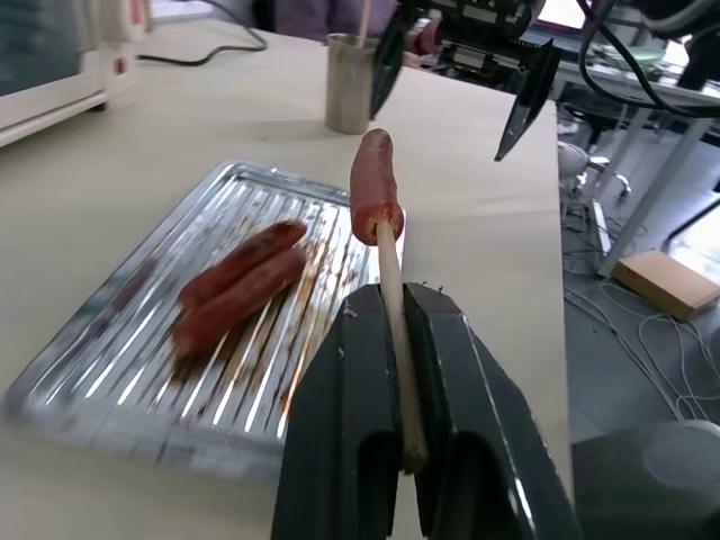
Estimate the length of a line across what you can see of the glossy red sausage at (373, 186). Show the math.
Real size: about 1.5 cm
Endpoints: (349, 189), (397, 185)
Apparent size = sqrt((397 - 349)^2 + (189 - 185)^2) = 48 px
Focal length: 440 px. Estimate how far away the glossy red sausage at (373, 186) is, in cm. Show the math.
Distance from the camera = focal length * real size / apparent size = 440 * 1.5 / 48 = 13.8 cm
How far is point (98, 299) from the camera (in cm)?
20.7
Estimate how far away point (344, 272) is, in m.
0.259
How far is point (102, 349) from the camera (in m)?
0.184
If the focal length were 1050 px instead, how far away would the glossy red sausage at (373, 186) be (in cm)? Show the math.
Distance from the camera = focal length * real size / apparent size = 1050 * 1.5 / 48 = 32.8 cm
